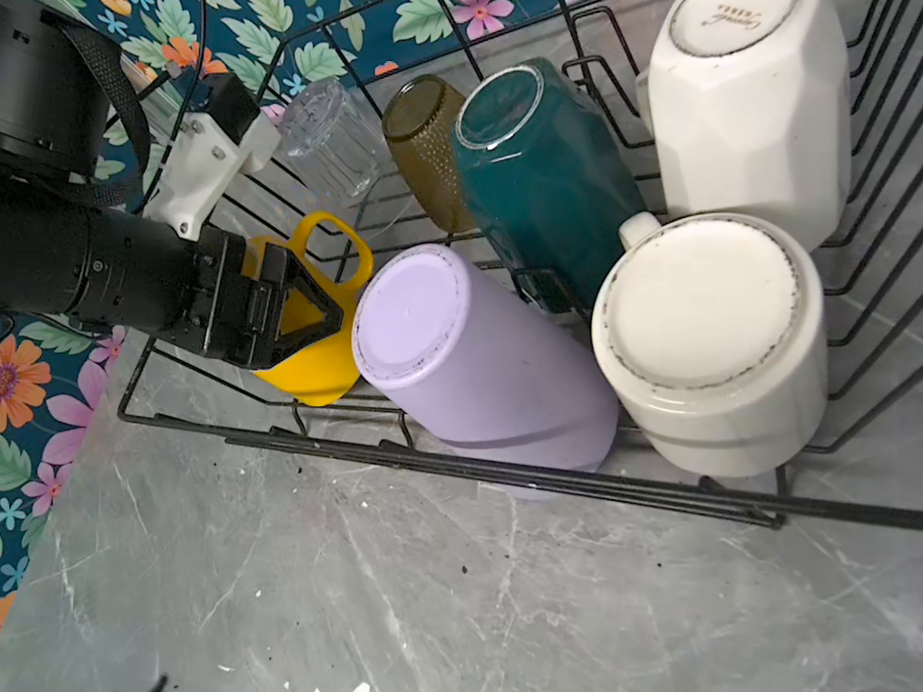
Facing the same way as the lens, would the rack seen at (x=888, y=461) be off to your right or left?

Right.

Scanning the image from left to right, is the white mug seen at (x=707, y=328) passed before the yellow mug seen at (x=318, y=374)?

No.

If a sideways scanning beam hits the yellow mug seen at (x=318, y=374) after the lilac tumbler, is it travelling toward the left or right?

Left.

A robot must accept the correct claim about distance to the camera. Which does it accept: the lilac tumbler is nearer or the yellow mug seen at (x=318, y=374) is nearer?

The lilac tumbler is nearer.

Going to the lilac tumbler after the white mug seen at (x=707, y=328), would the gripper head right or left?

Left.

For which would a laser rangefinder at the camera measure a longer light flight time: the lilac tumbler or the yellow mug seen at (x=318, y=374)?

The yellow mug.

